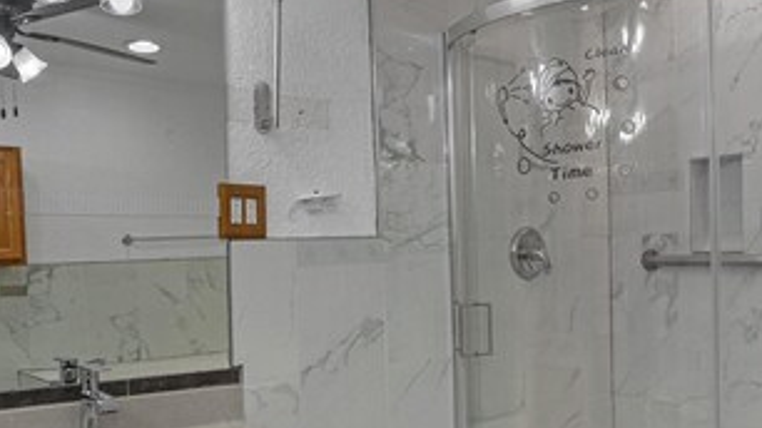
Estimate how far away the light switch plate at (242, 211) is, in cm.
202.5
